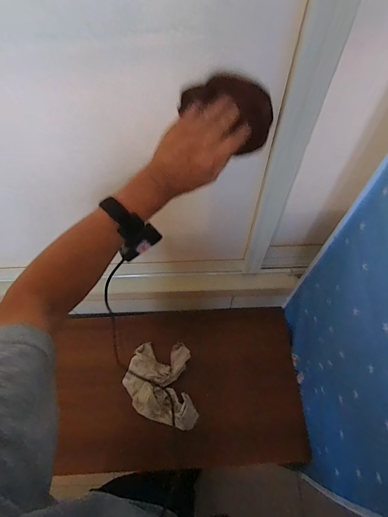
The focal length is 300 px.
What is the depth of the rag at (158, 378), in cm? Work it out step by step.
Opposite edges: (181, 342), (181, 430)
Real span ≈ 23.8 cm
Span in the image = 430 - 342 = 88 px
Distance from the camera = focal length * real span / span in the image = 300 * 23.8 / 88 = 81.1 cm
